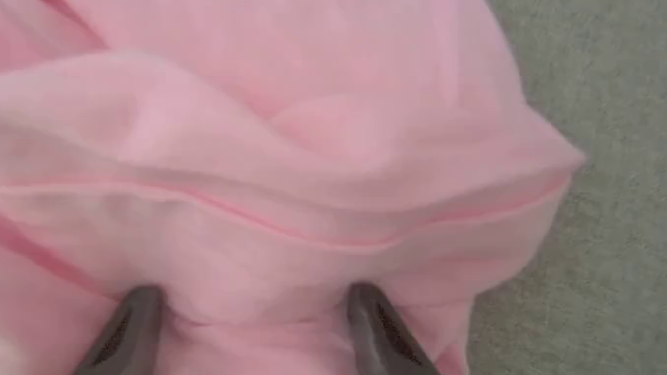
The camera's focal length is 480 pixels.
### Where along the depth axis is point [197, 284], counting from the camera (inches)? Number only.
3.8

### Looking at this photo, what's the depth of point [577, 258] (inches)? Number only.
5.5

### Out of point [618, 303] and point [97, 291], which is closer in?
point [97, 291]

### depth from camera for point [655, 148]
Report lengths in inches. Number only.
6.2

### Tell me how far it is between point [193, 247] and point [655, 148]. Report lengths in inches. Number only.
5.5

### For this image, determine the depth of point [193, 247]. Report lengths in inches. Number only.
3.7

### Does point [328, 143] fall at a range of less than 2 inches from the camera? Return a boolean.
false

